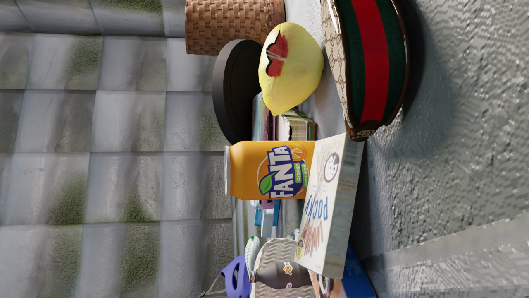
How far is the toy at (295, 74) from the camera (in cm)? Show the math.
Edge pixels: (286, 21), (286, 111)
True size ≈ 13.8 cm
Apparent size = 111 - 21 = 90 px
Focal length ≈ 380 px
Depth = focal length * true size / apparent size = 380 * 13.8 / 90 = 58.3 cm
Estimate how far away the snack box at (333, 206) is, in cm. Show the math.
Edge pixels: (341, 134), (317, 274)
True size ≈ 15.9 cm
Apparent size = sqrt((341 - 317)^2 + (274 - 134)^2) = 142 px
Depth = focal length * true size / apparent size = 380 * 15.9 / 142 = 42.5 cm
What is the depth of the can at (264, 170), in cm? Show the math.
Edge pixels: (224, 170), (310, 170)
True size ≈ 11.5 cm
Apparent size = 310 - 224 = 86 px
Depth = focal length * true size / apparent size = 380 * 11.5 / 86 = 50.8 cm
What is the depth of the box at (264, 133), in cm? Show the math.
Edge pixels: (261, 92), (261, 210)
True size ≈ 21.7 cm
Apparent size = 210 - 92 = 118 px
Depth = focal length * true size / apparent size = 380 * 21.7 / 118 = 69.9 cm
